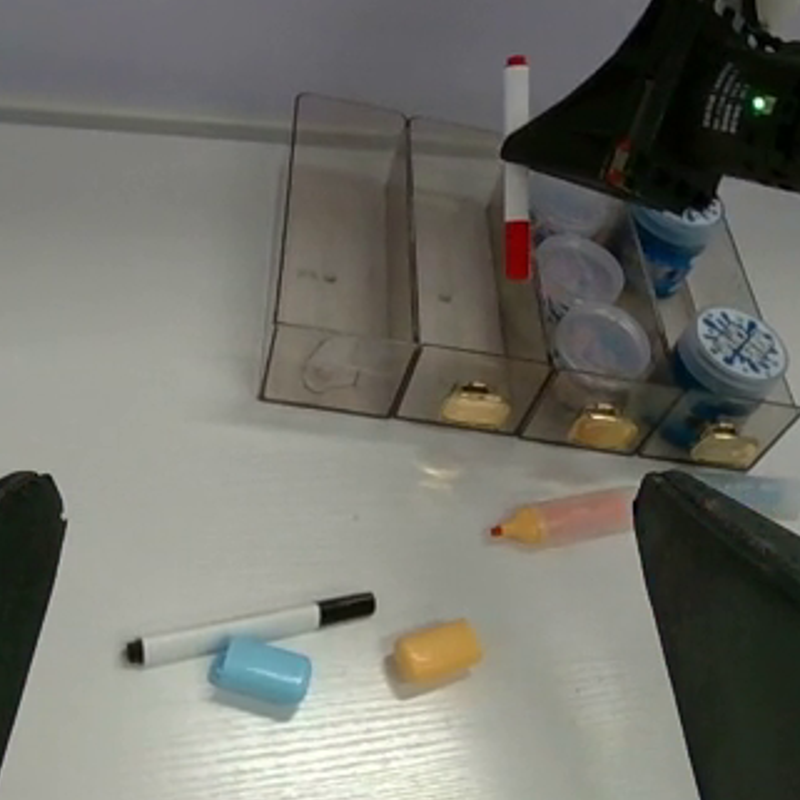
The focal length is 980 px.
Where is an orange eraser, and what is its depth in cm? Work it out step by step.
Position in the image: (434, 649)
Edges: (394, 666), (477, 641)
Size in pixels = sqrt((477 - 394)**2 + (666 - 641)**2) = 87 px
Actual size ~ 4.3 cm
Depth = focal length * actual size / size in pixels = 980 * 4.3 / 87 = 48.4 cm
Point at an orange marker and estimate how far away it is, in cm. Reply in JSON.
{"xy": [564, 514], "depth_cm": 54.8}
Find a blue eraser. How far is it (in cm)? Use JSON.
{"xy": [260, 671], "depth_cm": 44.0}
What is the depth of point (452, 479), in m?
0.56
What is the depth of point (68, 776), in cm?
40.6
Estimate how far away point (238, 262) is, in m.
0.63
